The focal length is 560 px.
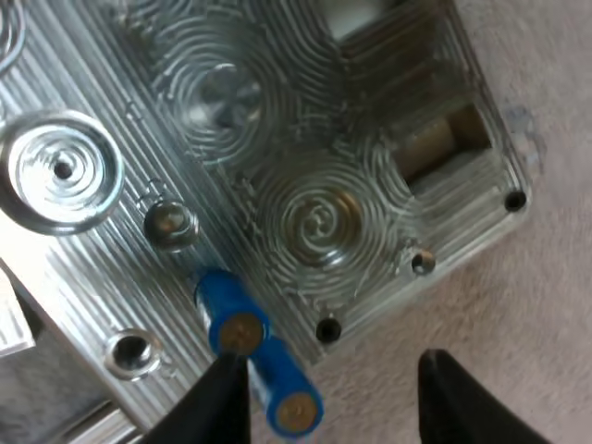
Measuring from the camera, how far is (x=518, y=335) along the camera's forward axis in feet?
1.02

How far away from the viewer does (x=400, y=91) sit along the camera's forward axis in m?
0.21

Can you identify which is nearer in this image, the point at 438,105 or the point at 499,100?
the point at 438,105

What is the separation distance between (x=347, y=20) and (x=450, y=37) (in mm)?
40

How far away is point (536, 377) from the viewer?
0.32m

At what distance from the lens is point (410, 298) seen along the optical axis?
8.93 inches

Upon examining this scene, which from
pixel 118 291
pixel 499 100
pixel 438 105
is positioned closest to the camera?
pixel 118 291

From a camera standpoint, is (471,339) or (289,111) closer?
(289,111)

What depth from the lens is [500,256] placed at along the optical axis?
298mm

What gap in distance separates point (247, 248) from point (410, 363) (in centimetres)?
13.4

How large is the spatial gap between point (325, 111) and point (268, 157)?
26 millimetres

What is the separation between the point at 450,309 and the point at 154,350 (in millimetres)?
161

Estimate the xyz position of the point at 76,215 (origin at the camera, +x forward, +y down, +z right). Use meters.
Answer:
(0.185, -0.005, -0.074)

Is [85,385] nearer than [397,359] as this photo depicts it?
Yes

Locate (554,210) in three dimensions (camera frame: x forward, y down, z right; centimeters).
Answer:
(30.2, -1.1, 13.4)

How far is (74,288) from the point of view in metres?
0.19

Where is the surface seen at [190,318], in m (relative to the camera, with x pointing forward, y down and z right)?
(0.202, 0.031, -0.040)

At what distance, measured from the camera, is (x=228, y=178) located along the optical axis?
0.644 feet

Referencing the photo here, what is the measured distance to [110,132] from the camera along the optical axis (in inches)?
7.10

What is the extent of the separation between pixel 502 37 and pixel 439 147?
90 mm

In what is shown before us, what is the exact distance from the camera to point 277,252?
208mm

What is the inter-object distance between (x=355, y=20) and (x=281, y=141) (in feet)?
0.17

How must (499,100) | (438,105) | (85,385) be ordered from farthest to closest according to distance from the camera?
(499,100) → (85,385) → (438,105)
